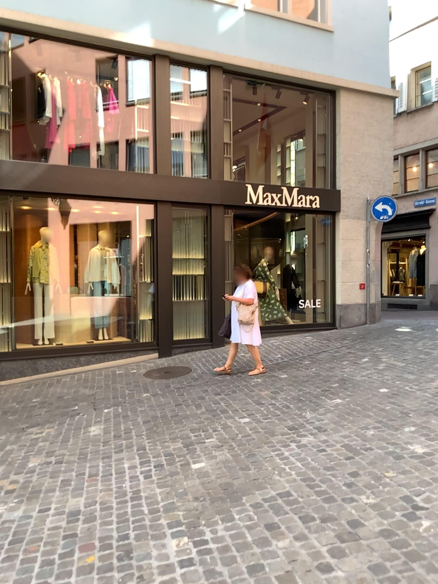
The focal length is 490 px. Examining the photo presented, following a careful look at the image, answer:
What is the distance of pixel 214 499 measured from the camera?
3.10 metres

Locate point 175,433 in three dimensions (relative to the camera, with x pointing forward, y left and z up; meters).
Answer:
(4.55, 0.41, -1.34)

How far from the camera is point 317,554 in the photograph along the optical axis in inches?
94.1

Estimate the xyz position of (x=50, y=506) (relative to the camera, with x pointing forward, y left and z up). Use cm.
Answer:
(324, 113, -144)

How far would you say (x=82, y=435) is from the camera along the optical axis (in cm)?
473

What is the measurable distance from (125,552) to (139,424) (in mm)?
2391

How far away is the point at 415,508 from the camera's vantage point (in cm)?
270

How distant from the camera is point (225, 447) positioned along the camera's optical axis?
4.03 meters

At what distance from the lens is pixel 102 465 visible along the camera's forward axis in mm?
3914

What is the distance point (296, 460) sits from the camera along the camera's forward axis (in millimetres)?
3568

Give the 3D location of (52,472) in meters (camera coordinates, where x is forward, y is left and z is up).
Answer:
(3.86, 1.33, -1.44)

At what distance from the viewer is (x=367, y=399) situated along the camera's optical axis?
490 cm

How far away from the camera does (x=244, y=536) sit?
2619 mm

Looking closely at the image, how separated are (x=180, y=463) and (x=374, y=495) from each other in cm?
153
